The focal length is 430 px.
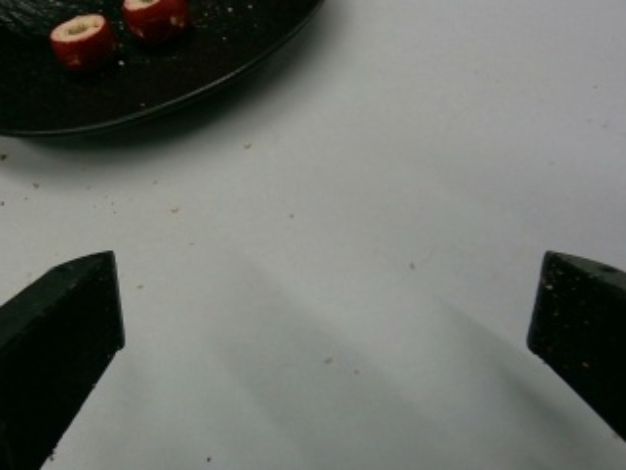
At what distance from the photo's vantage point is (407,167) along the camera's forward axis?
6.10 inches

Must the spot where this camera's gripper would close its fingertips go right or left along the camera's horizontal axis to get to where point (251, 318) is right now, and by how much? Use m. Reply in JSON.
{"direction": "left", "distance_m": 0.020}

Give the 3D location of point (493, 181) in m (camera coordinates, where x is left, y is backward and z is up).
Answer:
(-0.061, -0.147, 0.018)

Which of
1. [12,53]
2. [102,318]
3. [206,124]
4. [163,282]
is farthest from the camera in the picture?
[12,53]

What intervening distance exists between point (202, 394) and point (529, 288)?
0.316 ft

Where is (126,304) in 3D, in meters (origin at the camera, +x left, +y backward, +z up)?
(0.061, -0.135, -0.023)

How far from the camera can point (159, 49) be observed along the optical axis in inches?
8.06

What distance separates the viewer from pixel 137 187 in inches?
6.53

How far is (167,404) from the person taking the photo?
11.5cm

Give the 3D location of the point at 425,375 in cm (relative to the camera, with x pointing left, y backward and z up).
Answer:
(-2.9, -11.3, -3.7)

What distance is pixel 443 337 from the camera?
118mm

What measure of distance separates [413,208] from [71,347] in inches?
4.30

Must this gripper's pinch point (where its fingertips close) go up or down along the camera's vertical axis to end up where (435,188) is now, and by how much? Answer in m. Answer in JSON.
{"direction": "up", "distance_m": 0.022}

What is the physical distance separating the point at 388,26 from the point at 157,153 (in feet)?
0.412

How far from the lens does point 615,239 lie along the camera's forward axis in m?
0.129

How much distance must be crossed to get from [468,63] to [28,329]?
0.186 metres

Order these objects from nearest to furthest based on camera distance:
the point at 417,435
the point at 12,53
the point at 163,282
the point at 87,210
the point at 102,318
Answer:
the point at 102,318
the point at 417,435
the point at 163,282
the point at 87,210
the point at 12,53

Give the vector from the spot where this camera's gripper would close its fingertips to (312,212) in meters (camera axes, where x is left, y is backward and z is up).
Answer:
(0.002, -0.035, 0.014)

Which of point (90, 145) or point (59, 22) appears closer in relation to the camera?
point (90, 145)

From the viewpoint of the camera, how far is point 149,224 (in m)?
0.154

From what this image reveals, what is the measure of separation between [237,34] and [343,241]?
121 mm

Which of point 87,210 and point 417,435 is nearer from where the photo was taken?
point 417,435

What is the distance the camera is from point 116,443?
111mm

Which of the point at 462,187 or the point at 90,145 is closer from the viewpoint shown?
the point at 462,187

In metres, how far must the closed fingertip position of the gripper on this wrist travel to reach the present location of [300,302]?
0.022

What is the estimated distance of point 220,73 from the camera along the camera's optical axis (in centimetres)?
16.8

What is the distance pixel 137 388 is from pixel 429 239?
98 millimetres
